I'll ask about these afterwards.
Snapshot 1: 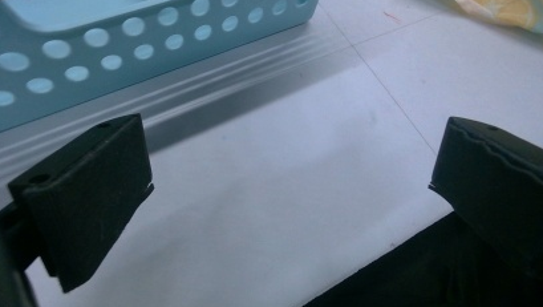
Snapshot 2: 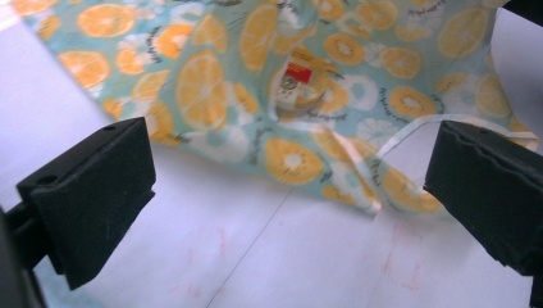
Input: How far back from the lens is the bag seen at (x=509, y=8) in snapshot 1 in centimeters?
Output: 20.0
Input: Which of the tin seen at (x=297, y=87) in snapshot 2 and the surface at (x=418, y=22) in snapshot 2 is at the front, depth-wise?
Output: tin seen at (x=297, y=87) in snapshot 2
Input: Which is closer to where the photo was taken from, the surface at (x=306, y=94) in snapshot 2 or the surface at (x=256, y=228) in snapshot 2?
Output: surface at (x=256, y=228) in snapshot 2
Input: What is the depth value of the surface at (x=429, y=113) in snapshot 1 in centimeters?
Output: 16.5
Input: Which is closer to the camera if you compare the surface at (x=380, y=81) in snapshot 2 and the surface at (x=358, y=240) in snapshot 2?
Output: surface at (x=358, y=240) in snapshot 2
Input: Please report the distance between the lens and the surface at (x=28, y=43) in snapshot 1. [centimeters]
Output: 10.2
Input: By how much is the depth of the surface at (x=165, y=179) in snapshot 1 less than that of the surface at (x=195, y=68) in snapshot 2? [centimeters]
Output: 5.0
